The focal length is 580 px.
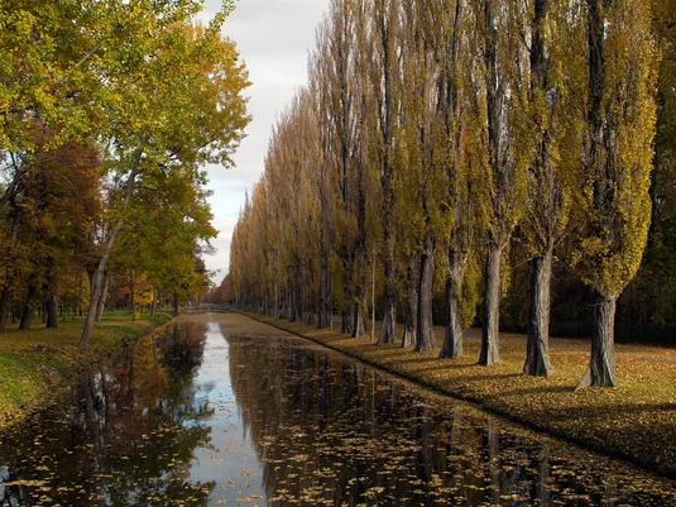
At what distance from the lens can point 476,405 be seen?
43.4 ft

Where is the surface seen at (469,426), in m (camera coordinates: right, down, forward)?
(2.48, 3.26, 10.86)

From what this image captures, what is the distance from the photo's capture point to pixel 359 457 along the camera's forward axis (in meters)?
8.71

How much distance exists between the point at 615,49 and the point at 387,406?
9091 mm

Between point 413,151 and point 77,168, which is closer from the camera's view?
point 413,151

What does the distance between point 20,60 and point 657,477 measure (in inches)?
501

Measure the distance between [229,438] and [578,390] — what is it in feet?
23.7

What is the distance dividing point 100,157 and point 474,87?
20303mm

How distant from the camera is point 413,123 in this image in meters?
21.8

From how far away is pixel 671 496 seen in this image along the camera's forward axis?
700cm

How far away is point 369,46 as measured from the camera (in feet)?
91.5

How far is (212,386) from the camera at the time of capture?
1647 centimetres

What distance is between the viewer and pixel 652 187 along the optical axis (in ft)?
81.1

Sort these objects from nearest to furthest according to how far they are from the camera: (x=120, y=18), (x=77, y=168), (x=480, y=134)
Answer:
(x=120, y=18)
(x=480, y=134)
(x=77, y=168)

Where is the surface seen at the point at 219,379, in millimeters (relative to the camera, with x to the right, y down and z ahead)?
(-3625, 3859, 17726)

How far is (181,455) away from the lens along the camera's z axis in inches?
353

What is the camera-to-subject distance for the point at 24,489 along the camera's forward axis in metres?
7.17

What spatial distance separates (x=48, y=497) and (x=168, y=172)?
748 inches

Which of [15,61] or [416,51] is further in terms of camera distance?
[416,51]

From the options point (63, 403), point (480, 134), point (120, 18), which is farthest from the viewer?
point (480, 134)

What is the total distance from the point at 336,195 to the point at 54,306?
17823 mm

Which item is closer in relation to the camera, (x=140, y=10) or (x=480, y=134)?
(x=140, y=10)

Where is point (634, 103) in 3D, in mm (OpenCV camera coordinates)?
(6145, -3112, 11882)
